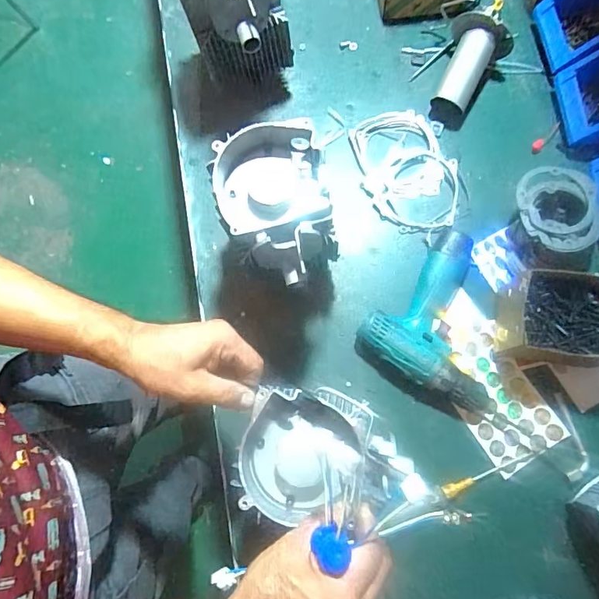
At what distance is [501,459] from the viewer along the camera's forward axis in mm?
567

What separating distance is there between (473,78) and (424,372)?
1.511 ft

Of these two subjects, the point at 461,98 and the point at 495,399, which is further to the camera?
the point at 461,98

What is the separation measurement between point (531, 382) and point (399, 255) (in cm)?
25.0

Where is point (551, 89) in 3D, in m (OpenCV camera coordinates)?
(0.390, -0.324, 0.685)

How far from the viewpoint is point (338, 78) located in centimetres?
72.1

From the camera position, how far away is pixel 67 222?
1.502 m

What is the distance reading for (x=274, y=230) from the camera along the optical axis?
0.440 m

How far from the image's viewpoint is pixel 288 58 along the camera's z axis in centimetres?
64.1

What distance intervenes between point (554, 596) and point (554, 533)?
71mm

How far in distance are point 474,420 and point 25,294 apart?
522mm

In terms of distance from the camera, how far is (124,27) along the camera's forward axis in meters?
1.569

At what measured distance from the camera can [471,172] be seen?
0.671 meters

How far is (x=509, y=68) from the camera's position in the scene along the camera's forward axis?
69.5cm

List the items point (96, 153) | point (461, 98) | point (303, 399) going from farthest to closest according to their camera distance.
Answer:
point (96, 153) → point (461, 98) → point (303, 399)

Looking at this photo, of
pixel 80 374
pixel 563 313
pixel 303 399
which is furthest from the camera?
pixel 80 374

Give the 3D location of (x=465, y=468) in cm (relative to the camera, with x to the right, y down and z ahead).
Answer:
(21.6, 22.0, 57.0)

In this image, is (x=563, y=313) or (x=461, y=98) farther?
(x=461, y=98)

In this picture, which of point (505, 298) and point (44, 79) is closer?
point (505, 298)

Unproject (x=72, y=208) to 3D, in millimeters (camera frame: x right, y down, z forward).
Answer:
(-738, -296, 1501)

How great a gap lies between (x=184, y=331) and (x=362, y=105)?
49.1 centimetres

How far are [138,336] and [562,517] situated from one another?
559 mm

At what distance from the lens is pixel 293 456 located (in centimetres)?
41.6
